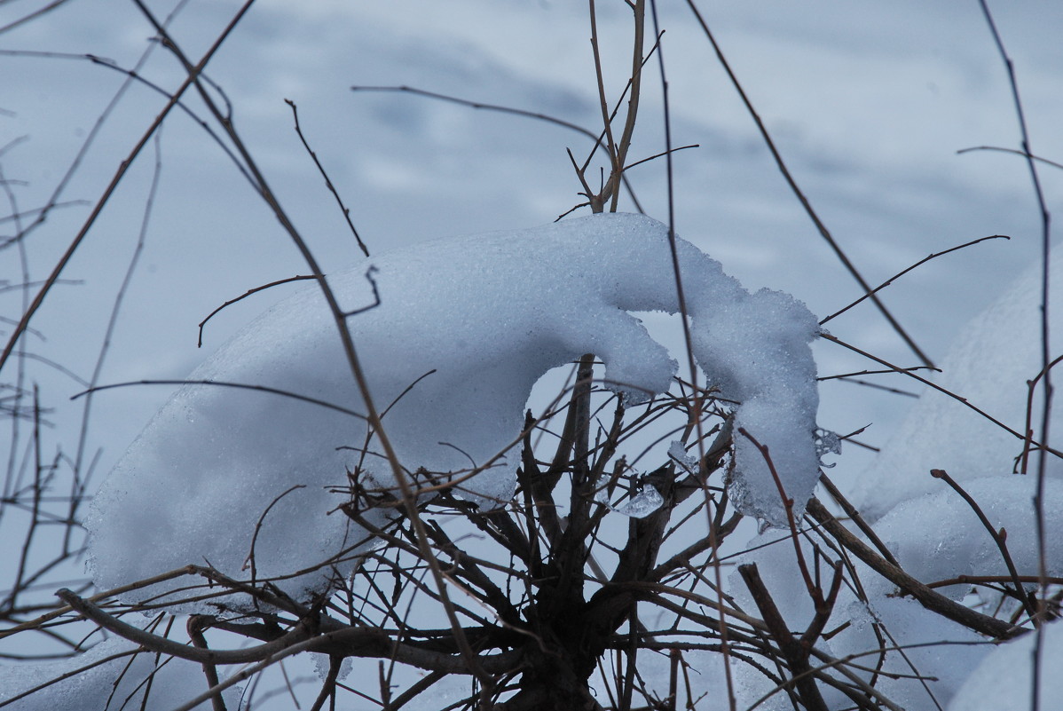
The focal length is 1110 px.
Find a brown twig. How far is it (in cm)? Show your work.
Position in the image: (996, 540)
Edge pixels: (942, 469), (1042, 620)
Span in pixels = √((1042 − 942)² + (620 − 469)²) = 181 px
Real span ≈ 12.6 cm
Distance from the camera = focal length × real span ÷ span in pixels = 1110 × 12.6 ÷ 181 = 77.3 cm
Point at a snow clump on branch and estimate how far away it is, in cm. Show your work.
Position in the image: (450, 395)
Edge pixels: (94, 501), (800, 305)
Span in pixels = √((800 − 94)² + (501 − 305)²) = 733 px
Real span ≈ 49.6 cm
Distance from the camera = focal length × real span ÷ span in pixels = 1110 × 49.6 ÷ 733 = 75.1 cm
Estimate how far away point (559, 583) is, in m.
0.824
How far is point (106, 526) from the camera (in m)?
0.757
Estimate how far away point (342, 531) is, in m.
0.768
